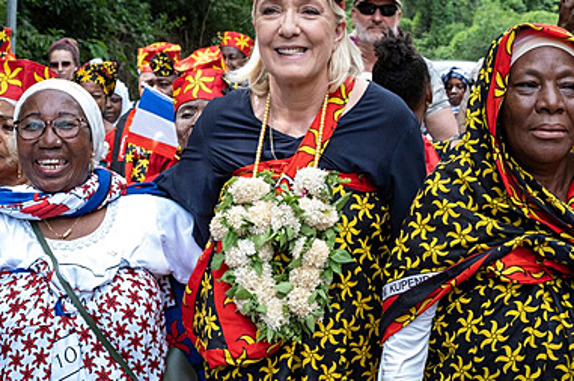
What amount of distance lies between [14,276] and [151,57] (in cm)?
429

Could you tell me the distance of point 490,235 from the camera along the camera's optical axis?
9.08 feet

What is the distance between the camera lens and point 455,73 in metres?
8.28

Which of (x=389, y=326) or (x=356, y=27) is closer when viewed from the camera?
(x=389, y=326)

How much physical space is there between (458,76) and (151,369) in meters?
5.70

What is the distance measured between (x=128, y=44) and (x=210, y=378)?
56.6 ft

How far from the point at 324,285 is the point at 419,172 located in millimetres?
578

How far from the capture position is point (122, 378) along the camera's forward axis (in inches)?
124

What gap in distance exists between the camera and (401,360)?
2814 mm

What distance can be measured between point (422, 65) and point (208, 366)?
2356 mm

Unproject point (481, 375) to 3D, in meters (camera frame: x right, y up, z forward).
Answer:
(0.61, -0.58, 2.72)

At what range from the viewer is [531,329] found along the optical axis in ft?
8.79

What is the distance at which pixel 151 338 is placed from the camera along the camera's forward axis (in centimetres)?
326

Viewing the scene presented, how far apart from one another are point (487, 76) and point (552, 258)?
638 millimetres

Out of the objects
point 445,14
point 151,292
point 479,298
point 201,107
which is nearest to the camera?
point 479,298

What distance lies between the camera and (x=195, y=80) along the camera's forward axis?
5.35m

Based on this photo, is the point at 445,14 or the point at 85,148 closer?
the point at 85,148

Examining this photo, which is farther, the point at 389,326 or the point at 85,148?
the point at 85,148

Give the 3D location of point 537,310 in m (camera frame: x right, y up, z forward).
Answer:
(0.77, -0.37, 2.70)

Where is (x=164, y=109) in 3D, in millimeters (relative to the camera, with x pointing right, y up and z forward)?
(-654, 435, 4718)

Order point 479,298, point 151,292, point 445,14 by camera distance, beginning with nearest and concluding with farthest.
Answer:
point 479,298, point 151,292, point 445,14

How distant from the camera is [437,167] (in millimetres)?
2940

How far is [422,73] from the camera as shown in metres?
4.80
